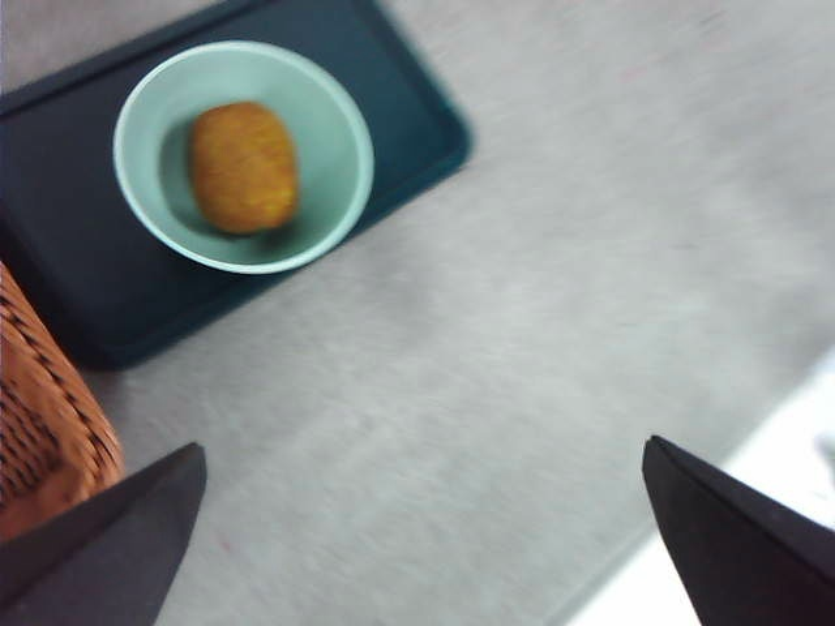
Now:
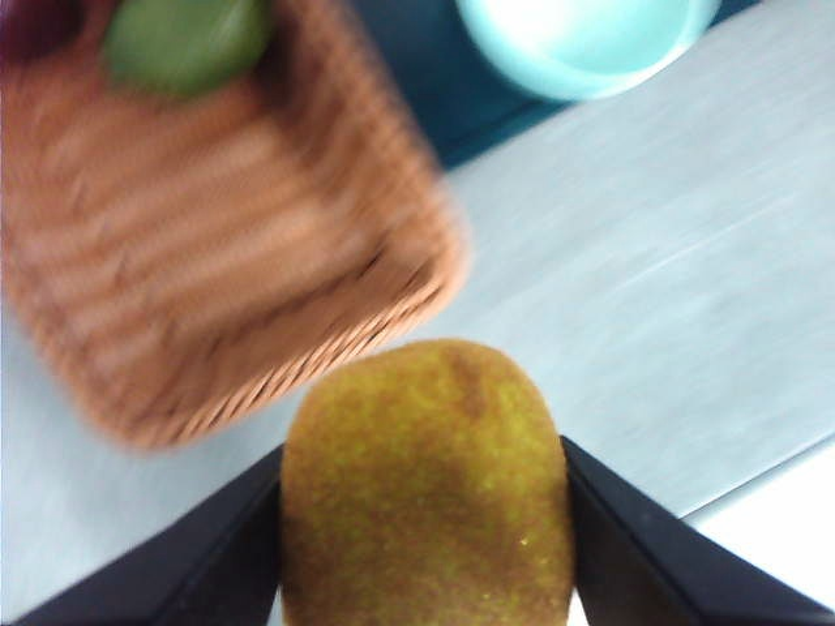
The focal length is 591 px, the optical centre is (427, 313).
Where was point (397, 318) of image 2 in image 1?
hidden
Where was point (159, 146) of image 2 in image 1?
out of view
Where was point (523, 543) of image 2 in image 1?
out of view
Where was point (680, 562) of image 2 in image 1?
on the gripper
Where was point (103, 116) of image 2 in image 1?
out of view
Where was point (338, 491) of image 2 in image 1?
moved
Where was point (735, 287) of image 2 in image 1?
[466, 439]
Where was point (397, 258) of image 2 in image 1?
[64, 458]
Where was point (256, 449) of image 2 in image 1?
out of view
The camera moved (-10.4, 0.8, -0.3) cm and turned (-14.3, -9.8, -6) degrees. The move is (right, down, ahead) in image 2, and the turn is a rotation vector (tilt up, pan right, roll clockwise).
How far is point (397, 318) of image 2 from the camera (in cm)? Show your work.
Match in image 1: hidden, so can't triangulate
Depth: about 27.9 cm
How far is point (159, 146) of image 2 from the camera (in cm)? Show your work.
Match in image 1: out of view, so can't triangulate
Depth: about 31.9 cm
